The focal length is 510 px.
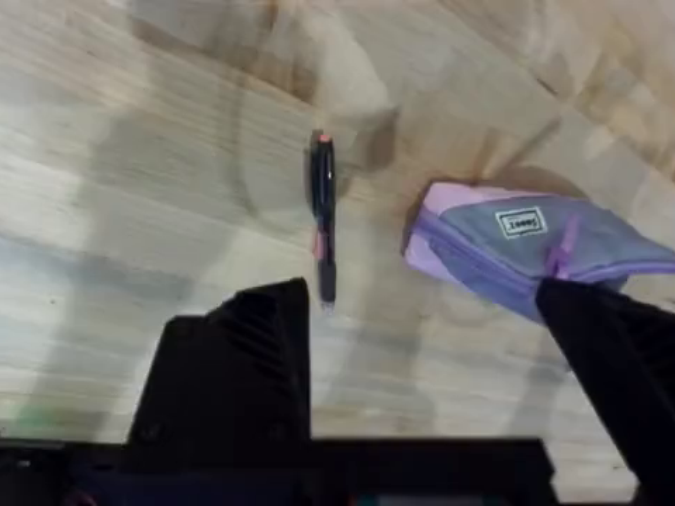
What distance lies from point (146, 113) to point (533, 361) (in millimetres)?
483

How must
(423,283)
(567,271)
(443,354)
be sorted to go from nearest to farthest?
(567,271) < (423,283) < (443,354)

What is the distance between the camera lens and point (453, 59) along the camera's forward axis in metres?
0.356

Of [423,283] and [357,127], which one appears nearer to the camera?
[357,127]

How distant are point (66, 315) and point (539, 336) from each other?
0.460 metres

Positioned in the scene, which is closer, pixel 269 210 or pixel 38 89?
pixel 38 89

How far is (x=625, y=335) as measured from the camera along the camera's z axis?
0.166 meters

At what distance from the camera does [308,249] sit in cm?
37.7

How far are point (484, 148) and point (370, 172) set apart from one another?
0.100m

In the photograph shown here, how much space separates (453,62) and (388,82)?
2.00 inches

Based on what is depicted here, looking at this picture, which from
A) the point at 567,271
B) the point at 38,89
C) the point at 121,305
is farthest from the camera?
the point at 567,271

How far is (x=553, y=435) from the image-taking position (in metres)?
0.684

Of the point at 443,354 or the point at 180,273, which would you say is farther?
the point at 443,354

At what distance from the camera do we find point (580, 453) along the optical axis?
741mm

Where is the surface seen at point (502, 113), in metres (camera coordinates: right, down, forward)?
(0.125, -0.106, 0.397)

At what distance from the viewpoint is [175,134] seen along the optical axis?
296 mm

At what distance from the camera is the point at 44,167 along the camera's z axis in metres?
0.273

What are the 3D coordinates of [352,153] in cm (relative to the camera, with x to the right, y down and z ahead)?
(1.0, -6.8, 35.6)

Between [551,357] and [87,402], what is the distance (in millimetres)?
481

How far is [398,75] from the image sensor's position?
343mm

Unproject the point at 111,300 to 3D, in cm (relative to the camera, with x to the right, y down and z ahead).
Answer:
(-14.8, 3.1, 32.7)

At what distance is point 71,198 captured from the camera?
287mm

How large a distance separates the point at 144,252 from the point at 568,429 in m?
0.612
